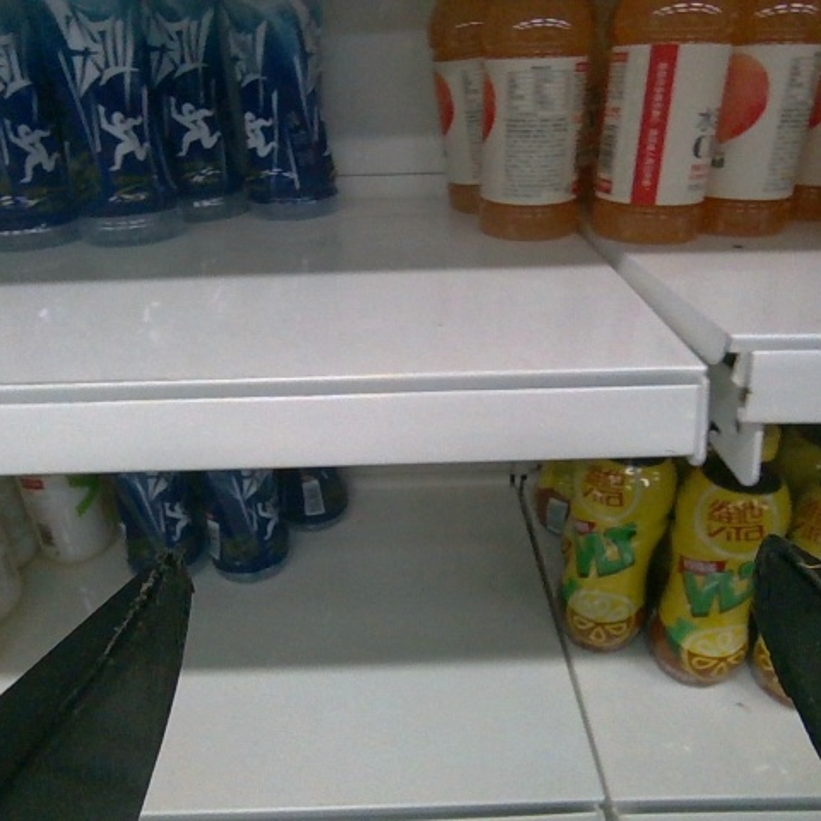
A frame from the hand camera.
How far is the white metal shelving at 272,413 laterally from where the fingertips are in centimetres? Digits only. Use signs: + is right. -5.8
Give me the range from the camera to the white metal shelving at 272,413. Use centimetres. Digits only. 26.8
